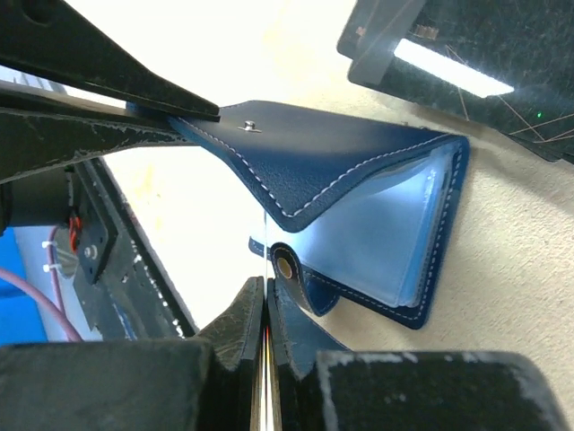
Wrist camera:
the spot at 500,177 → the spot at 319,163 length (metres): 0.071
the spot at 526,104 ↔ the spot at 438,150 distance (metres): 0.032
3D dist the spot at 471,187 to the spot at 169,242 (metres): 0.213
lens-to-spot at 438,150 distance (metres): 0.137
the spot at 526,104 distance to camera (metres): 0.109
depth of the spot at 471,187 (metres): 0.144
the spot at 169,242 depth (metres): 0.288
